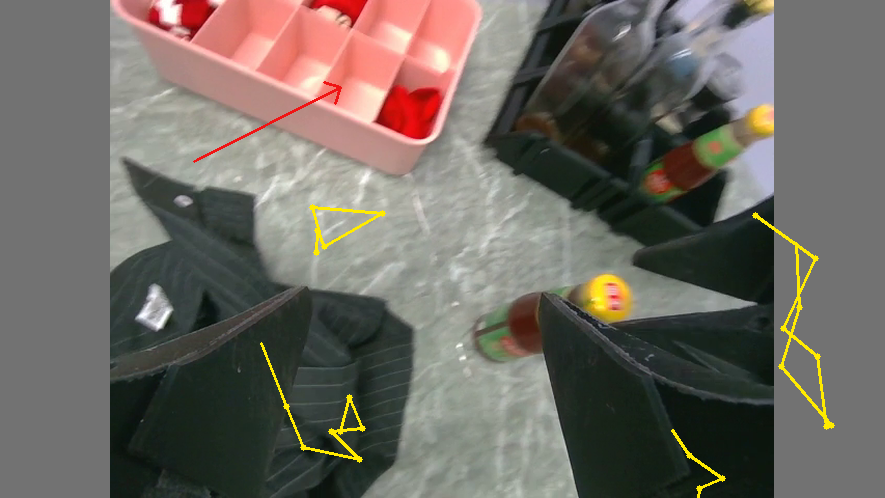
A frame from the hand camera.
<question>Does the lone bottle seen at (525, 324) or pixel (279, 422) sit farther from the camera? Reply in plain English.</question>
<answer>Seen from the camera, of the lone bottle seen at (525, 324) and pixel (279, 422) the further one is the lone bottle seen at (525, 324).</answer>
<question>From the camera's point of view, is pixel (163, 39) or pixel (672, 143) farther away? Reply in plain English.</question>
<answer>Of the two, pixel (672, 143) and pixel (163, 39), the farther is pixel (672, 143).</answer>
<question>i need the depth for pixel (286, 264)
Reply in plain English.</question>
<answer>Measured from the camera, pixel (286, 264) is 40.1 cm away.</answer>
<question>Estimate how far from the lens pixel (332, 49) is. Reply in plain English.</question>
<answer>Measured from the camera, pixel (332, 49) is 45.3 cm away.</answer>
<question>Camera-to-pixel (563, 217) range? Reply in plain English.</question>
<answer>In this image, the depth of pixel (563, 217) is roughly 53.4 cm.</answer>
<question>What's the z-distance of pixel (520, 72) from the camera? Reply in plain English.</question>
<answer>The distance from the camera to pixel (520, 72) comes out to 55.5 cm.</answer>
